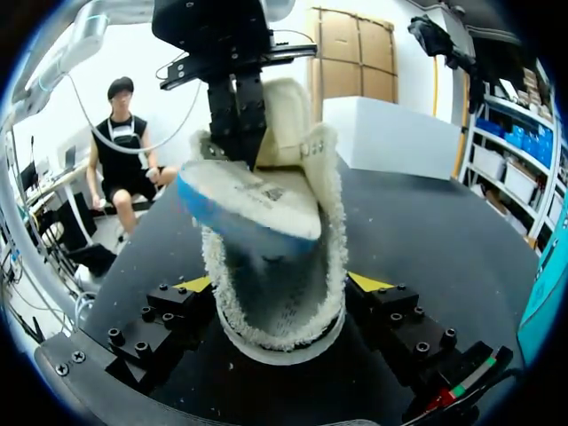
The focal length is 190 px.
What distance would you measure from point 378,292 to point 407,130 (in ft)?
1.18

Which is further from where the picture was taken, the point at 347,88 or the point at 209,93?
the point at 347,88

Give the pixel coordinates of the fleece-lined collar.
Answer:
(276, 303)

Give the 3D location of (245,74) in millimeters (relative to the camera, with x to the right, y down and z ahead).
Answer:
(-30, -106, 116)

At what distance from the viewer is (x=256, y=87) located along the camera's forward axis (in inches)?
4.66

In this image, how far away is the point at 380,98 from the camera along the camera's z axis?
120.8 centimetres

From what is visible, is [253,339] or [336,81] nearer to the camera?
[253,339]

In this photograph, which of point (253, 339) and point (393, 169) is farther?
point (393, 169)

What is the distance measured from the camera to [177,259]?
0.15m

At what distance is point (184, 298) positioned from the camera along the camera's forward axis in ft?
0.22

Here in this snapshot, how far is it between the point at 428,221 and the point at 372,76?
1533 millimetres

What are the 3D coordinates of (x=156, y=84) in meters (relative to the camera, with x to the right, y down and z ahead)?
(-1.128, -1.117, 1.095)

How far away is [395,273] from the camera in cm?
13.2

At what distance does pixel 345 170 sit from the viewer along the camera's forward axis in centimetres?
33.9

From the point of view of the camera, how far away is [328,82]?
1153mm

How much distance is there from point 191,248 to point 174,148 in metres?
1.68

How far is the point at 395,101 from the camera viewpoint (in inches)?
47.95

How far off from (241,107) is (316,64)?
1.41m
